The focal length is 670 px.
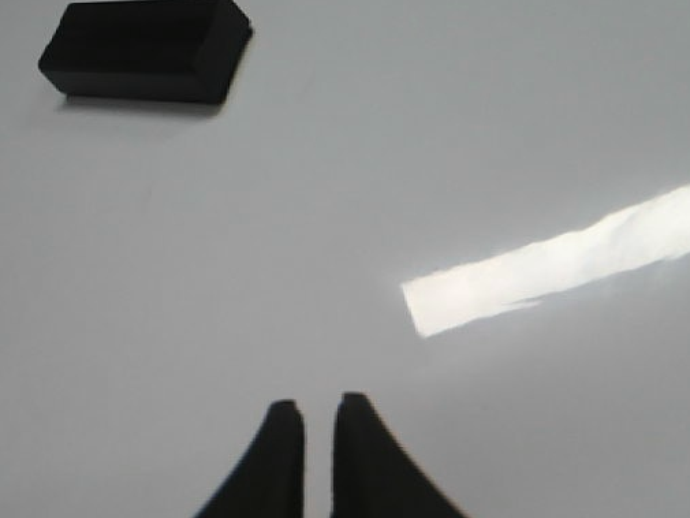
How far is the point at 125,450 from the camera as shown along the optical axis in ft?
1.010

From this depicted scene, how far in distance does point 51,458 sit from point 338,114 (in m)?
0.222

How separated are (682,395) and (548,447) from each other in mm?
49

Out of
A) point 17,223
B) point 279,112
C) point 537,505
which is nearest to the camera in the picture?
point 537,505

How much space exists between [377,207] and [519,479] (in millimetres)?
134

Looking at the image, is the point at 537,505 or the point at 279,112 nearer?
the point at 537,505

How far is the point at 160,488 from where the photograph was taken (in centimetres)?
29.5

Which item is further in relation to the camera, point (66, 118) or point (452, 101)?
point (66, 118)

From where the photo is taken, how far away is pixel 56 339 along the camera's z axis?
351mm

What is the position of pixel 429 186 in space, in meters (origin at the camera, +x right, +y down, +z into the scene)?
(0.039, -0.033, 0.309)

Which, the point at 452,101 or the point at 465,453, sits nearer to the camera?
the point at 465,453

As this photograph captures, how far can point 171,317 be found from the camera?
0.330 meters

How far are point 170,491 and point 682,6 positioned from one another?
1.011ft

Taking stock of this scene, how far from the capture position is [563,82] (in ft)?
1.003

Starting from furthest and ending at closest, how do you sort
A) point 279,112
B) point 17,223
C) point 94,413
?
1. point 17,223
2. point 279,112
3. point 94,413

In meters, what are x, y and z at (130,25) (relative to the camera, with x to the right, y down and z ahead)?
(-0.128, -0.139, 0.398)

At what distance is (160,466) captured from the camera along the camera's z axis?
0.299 metres

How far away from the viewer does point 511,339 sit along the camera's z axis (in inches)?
10.54

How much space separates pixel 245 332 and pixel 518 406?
0.127 m

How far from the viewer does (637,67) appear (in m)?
0.296

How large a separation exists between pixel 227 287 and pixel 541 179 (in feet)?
0.505

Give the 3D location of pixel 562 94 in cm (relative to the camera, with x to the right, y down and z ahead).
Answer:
(9.6, -7.3, 30.3)

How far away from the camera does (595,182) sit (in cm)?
28.2
